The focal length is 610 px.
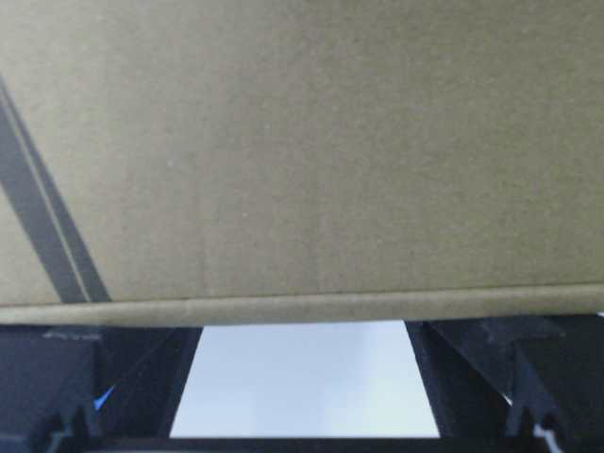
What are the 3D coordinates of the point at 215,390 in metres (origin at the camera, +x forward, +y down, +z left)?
(0.317, 0.080, 0.043)

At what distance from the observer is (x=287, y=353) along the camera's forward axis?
0.32m

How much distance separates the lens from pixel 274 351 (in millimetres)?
316

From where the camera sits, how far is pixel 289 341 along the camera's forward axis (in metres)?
0.32

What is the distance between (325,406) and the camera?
32.6cm

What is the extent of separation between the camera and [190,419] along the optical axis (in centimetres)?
32.0

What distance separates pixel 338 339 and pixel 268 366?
39 millimetres

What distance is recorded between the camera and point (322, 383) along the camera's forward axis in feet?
1.06

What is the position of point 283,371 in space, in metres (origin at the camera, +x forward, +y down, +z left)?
(0.319, 0.071, 0.008)

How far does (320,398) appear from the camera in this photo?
325 millimetres

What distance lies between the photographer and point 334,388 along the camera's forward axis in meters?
0.33

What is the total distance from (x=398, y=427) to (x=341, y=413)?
0.109ft

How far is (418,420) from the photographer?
33.4cm

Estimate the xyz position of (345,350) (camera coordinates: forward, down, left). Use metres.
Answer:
(0.320, 0.060, -0.025)
